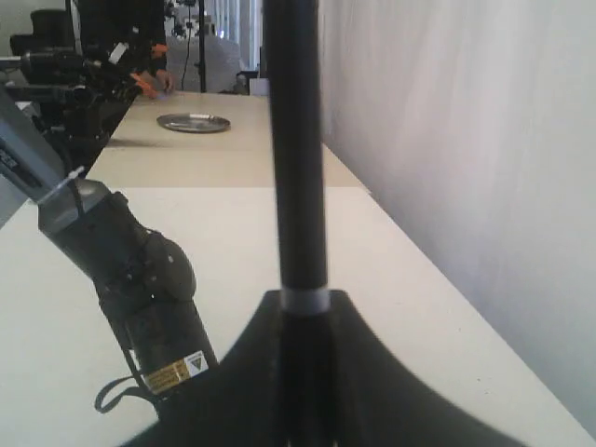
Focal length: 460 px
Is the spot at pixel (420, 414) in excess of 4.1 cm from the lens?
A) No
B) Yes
B
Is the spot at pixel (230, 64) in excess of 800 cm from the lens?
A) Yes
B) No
B
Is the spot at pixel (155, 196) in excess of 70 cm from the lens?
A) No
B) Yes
B
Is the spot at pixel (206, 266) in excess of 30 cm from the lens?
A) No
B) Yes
B
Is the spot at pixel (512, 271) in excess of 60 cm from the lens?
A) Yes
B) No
A
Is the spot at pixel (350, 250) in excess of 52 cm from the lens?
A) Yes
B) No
A
